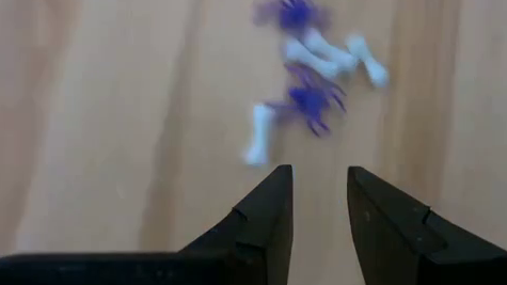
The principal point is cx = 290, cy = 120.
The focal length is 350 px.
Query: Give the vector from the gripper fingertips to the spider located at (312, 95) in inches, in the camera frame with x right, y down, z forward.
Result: 0.0, -1.2, 1.6
